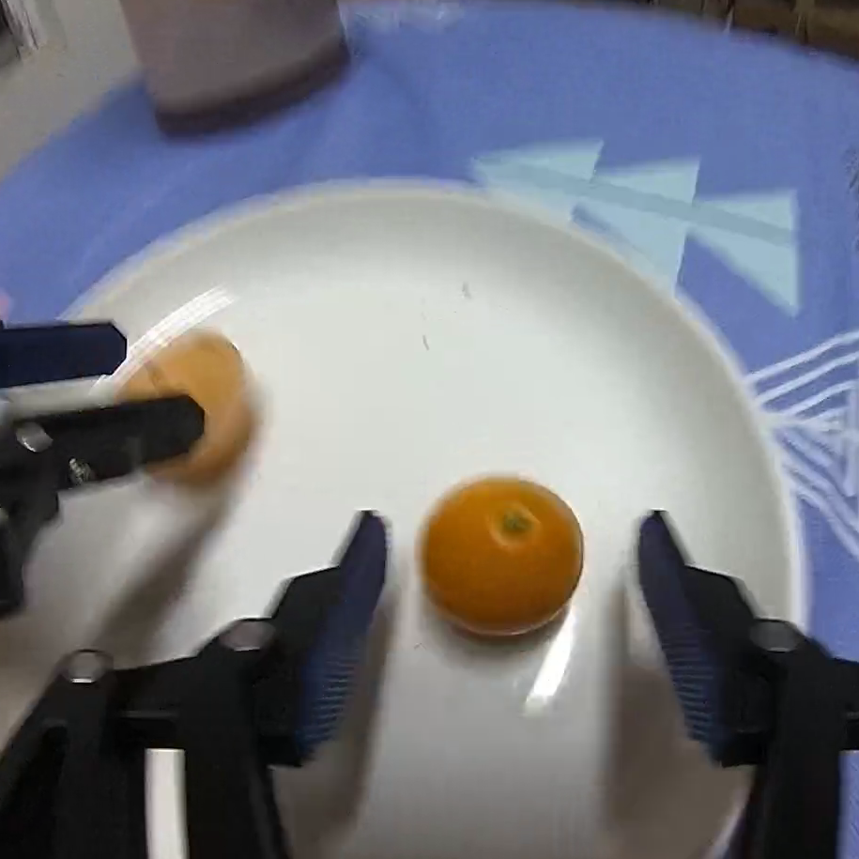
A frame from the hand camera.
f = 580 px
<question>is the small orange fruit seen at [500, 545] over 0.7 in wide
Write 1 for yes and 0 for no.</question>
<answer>1</answer>
